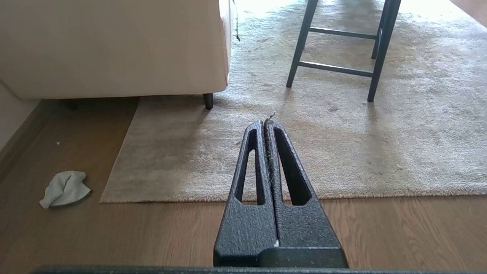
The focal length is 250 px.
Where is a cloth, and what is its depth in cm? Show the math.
Position in the image: (64, 188)
Endpoints: (58, 173), (67, 205)
Apparent size = sqrt((67 - 58)^2 + (205 - 173)^2) = 33 px
Real size: about 11.6 cm
Distance from the camera = focal length * real size / apparent size = 250 * 11.6 / 33 = 87.9 cm
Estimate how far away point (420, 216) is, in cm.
76.6
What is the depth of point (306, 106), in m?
1.090
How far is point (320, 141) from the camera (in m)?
0.959
